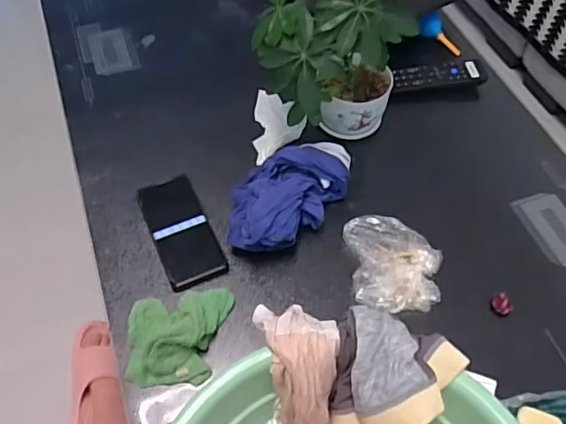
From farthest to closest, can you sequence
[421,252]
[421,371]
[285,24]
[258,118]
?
[258,118] → [421,252] → [285,24] → [421,371]

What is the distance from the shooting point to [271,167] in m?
0.685

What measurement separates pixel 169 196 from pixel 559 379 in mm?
538

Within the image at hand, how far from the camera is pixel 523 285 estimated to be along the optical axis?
0.663 meters

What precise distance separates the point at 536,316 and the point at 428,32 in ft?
1.697

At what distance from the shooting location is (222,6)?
0.996 metres

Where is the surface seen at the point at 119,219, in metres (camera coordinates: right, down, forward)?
(-0.221, 0.010, 0.722)

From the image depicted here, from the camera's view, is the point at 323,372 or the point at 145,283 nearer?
the point at 323,372

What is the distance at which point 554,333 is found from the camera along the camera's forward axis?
0.634 m

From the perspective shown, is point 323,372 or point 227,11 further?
point 227,11

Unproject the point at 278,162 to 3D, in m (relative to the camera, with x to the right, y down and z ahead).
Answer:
(-0.006, -0.063, 0.689)

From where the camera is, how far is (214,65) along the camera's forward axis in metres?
0.904

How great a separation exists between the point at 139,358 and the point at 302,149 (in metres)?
0.333

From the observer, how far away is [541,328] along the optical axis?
0.637 metres

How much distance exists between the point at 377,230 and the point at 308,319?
21.6cm

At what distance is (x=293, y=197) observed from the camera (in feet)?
2.196

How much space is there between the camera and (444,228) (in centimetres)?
71.9

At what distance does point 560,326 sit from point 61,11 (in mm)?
954

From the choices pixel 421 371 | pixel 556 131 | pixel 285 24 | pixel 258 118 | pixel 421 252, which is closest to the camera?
pixel 421 371

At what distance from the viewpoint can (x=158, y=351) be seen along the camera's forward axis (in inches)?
22.95

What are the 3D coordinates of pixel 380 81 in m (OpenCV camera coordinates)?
(0.145, -0.194, 0.791)

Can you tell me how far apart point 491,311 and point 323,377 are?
27.5 centimetres

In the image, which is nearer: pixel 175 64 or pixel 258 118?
pixel 258 118
